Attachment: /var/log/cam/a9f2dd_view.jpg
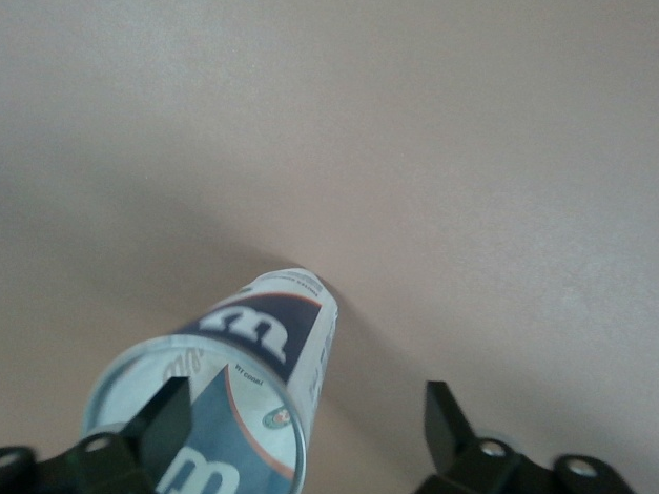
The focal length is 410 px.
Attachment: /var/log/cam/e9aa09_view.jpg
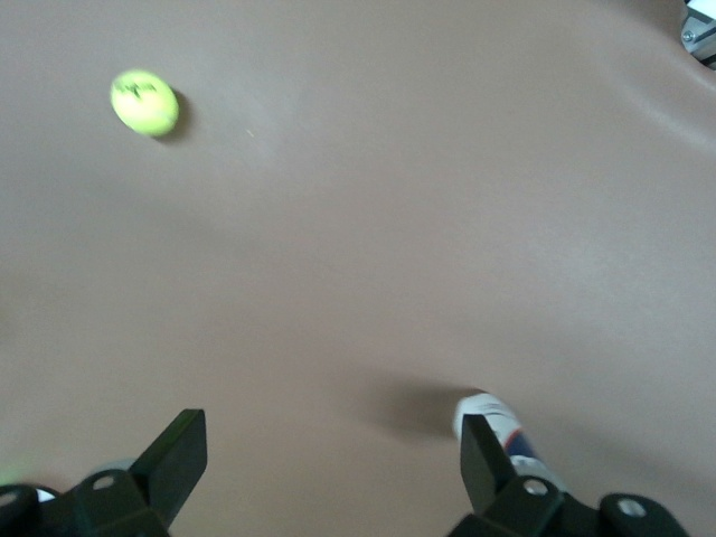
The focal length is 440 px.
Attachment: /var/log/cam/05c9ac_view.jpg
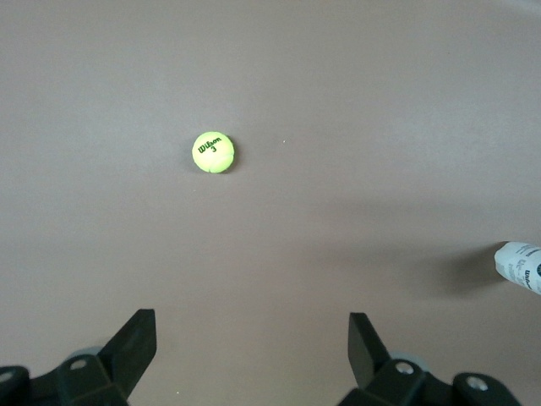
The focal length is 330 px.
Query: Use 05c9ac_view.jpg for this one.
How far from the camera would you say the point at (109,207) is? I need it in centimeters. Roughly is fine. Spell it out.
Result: fifty-nine centimetres
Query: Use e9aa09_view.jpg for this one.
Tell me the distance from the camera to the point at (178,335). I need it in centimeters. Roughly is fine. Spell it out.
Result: fifty-nine centimetres
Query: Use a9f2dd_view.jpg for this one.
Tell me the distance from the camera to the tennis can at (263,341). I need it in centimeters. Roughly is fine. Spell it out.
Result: sixteen centimetres
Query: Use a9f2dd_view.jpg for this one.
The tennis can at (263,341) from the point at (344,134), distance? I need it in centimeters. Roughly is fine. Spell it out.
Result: twenty centimetres
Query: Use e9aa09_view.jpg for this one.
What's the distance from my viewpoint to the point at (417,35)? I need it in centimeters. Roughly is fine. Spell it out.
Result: fifty-two centimetres
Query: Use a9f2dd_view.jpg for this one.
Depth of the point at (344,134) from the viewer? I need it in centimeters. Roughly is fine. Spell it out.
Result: thirty-two centimetres
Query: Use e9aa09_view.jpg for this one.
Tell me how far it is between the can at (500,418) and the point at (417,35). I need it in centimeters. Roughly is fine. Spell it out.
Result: forty-seven centimetres
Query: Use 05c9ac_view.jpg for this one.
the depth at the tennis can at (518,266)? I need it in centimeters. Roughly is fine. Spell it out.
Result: fifty-four centimetres
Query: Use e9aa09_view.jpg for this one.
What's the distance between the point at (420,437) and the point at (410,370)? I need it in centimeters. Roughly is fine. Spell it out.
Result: ten centimetres
